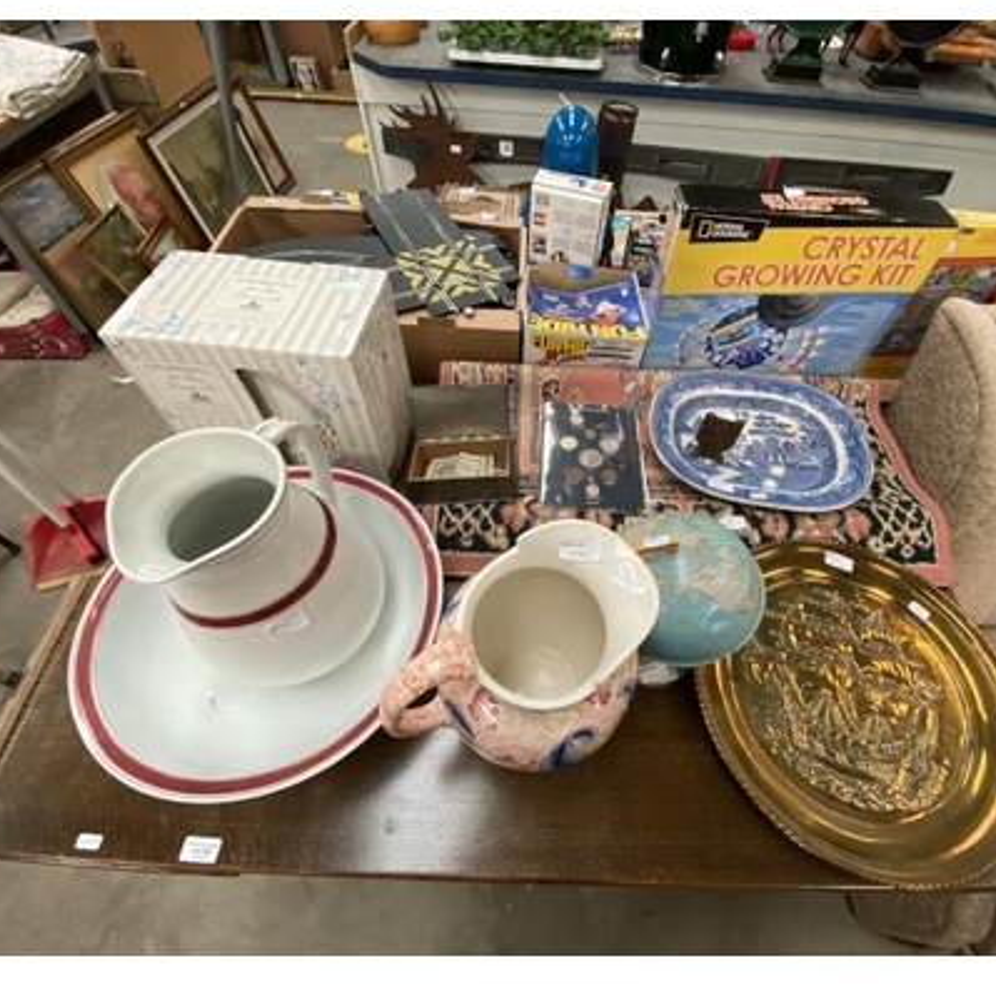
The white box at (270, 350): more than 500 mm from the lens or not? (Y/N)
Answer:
Y
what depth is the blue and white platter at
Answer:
1106 mm.
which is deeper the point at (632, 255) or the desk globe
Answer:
The point at (632, 255) is deeper.
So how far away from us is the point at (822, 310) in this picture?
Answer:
It's 1145 mm away.
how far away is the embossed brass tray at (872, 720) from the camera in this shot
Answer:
Depth: 847 mm.
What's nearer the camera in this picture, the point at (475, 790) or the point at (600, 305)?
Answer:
The point at (475, 790), by the look of it.
